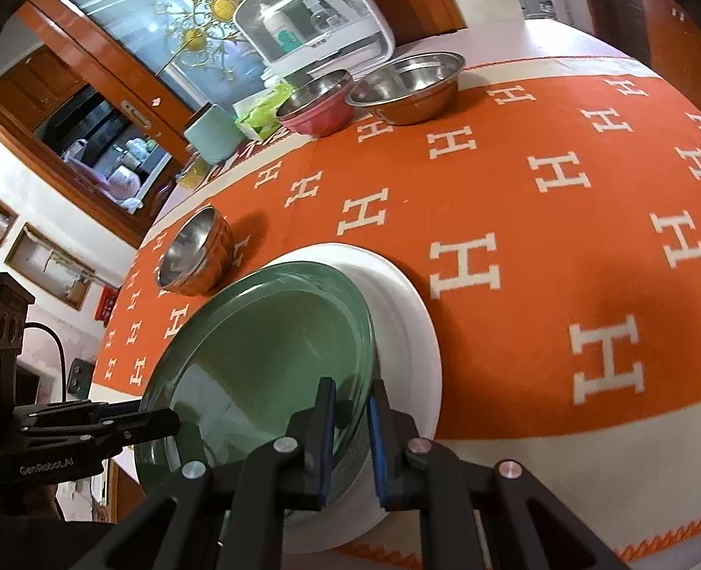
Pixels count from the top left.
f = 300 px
Operator: Measure the surface at <425, 493> to the surface at <261, 134>, straight line. Report lengths in centimeters. Answer in a sentence.
Robot: It comes to 60.4 cm.
Operator: Which of the surface at <145, 427> and the surface at <425, 493> is at the greater distance from the camera? Tell me briefly.
Robot: Farther: the surface at <145, 427>
Operator: depth from camera for the surface at <420, 227>
Report lengths in centimeters. Answer in a sentence.
Robot: Its depth is about 21.9 cm.
Operator: please estimate depth for the surface at <241, 71>
Report lengths in centimeters. Tell me briefly.
Robot: About 64.1 cm from the camera.
Operator: The surface at <261, 134> is less than 100 cm from camera, true? Return a boolean.
Robot: true
Operator: Report the depth value at the surface at <380, 151>. Report lengths in centimeters. Tell me briefly.
Robot: 30.0 cm.
